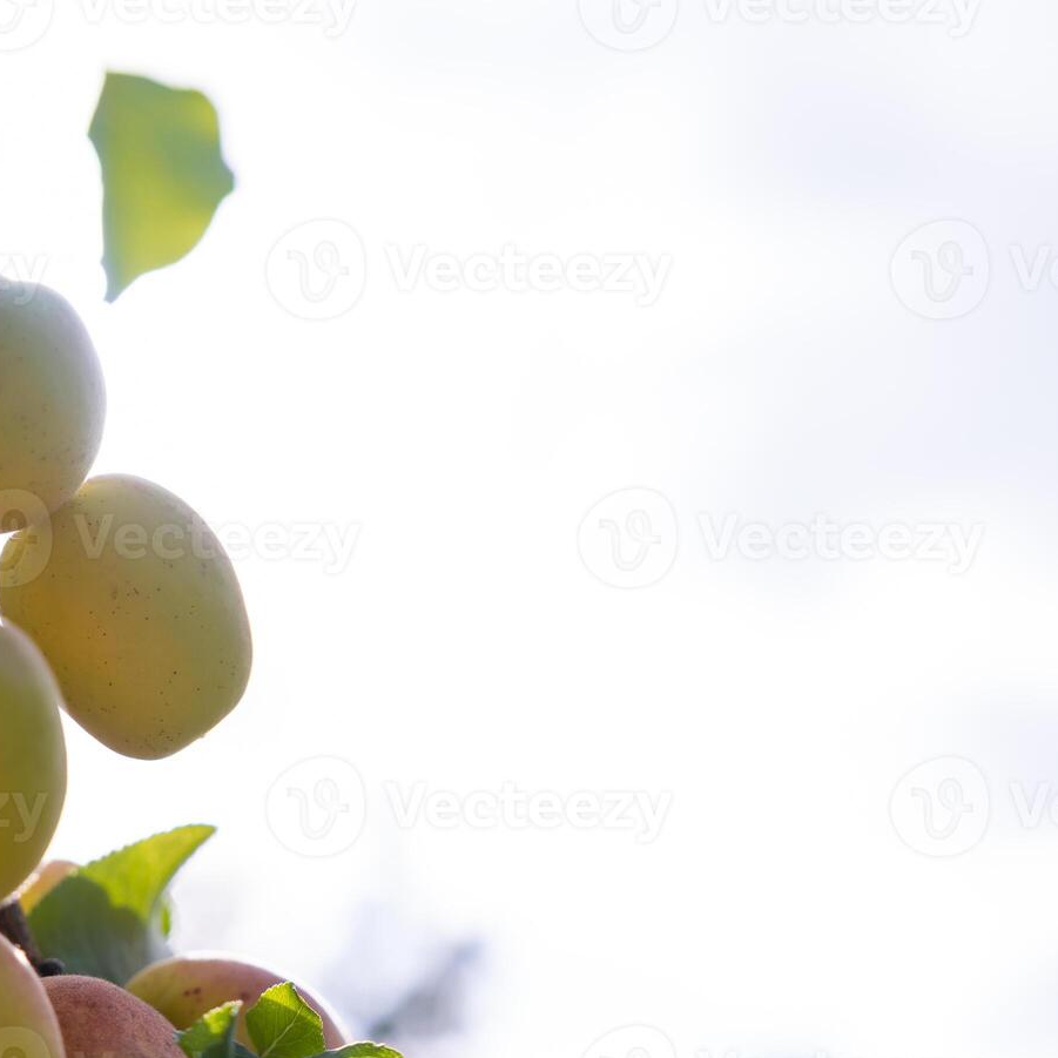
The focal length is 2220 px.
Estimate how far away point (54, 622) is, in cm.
37.3
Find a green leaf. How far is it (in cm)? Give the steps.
Position in the image: (154, 175)
Edges: (147, 271), (159, 85)
Span in the image = sqrt((159 - 147)**2 + (271 - 85)**2) = 186 px
Real span ~ 4.0 cm
Depth = focal length * real span / span in the image = 2220 * 4.0 / 186 = 47.7 cm
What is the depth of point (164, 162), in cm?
48.0
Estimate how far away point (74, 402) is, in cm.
36.2
